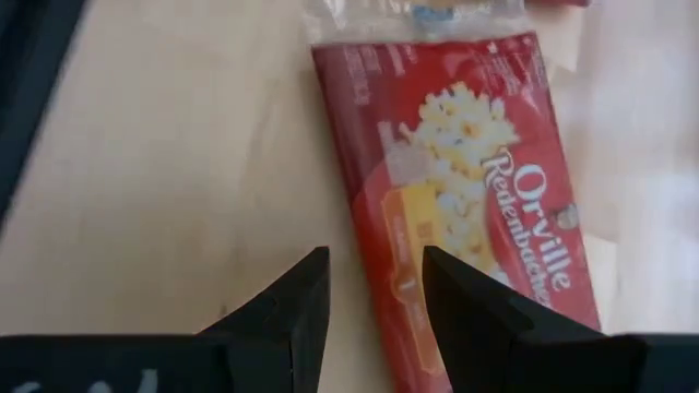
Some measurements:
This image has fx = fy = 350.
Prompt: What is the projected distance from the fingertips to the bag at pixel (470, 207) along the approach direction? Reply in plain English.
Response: About 21 millimetres, forward only.

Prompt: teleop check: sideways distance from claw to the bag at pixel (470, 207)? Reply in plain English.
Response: Approximately 33 millimetres to the right.

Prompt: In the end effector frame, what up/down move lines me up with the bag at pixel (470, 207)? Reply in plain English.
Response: Nudge it 9 millimetres up.

